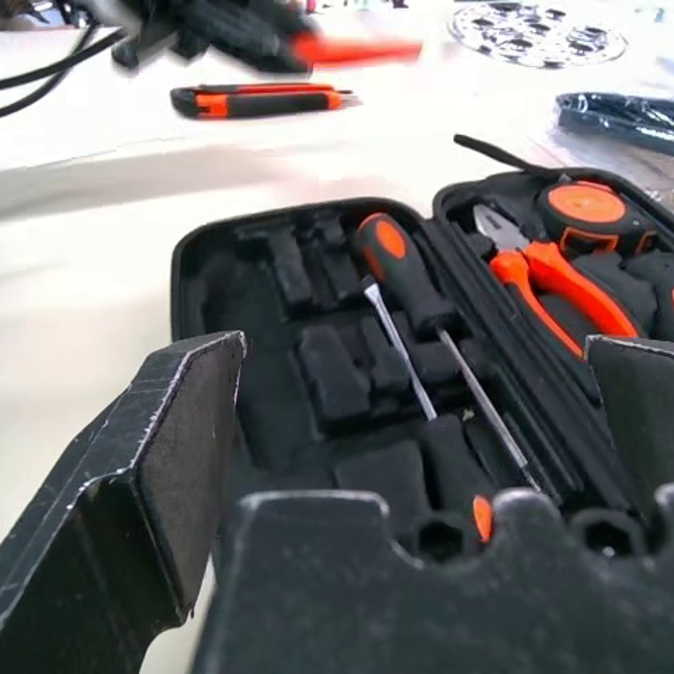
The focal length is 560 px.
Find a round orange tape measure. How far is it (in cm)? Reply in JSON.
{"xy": [587, 218], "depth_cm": 32.8}
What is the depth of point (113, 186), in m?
0.385
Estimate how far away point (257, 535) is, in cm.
4.9
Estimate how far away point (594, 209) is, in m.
0.334
